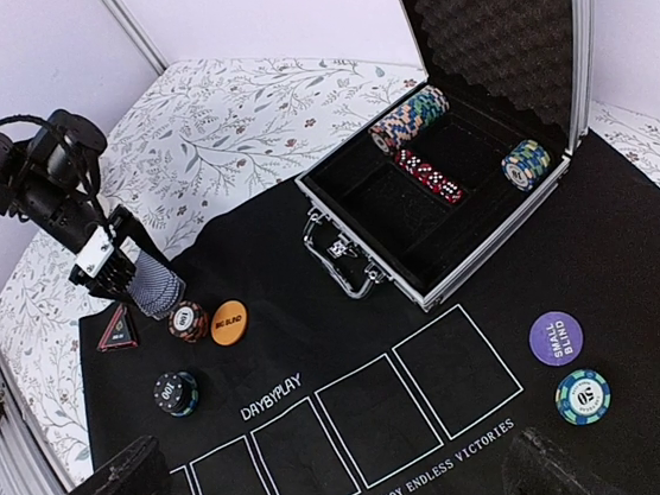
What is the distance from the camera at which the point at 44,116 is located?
67.7cm

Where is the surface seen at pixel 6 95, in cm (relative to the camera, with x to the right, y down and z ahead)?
(-64.6, -30.7, 59.0)

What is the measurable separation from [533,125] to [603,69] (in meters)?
0.133

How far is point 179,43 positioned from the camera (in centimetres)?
75.1

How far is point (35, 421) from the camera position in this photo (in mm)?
440

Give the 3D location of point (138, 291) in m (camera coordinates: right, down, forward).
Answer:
(-0.218, 0.049, 0.423)

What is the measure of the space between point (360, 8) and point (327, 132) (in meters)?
0.180

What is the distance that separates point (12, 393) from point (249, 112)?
60.2 centimetres

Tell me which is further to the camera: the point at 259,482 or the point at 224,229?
the point at 224,229

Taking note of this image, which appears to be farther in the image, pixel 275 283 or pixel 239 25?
pixel 239 25

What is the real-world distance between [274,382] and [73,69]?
0.787m

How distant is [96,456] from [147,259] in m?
0.238

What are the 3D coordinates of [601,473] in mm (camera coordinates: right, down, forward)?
(206, 170, 225)

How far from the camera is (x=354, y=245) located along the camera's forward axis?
0.378 meters

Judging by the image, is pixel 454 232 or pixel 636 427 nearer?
pixel 636 427

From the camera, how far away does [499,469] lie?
0.258 meters

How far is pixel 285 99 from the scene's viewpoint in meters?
0.579

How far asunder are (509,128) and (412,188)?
119mm

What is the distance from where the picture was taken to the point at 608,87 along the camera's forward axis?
36.5 cm

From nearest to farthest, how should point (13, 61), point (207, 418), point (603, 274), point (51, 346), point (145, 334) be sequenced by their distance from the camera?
point (603, 274), point (207, 418), point (145, 334), point (51, 346), point (13, 61)

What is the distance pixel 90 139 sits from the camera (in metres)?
0.352

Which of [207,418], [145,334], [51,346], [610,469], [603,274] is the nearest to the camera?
[610,469]

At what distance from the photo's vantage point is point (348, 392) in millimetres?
331
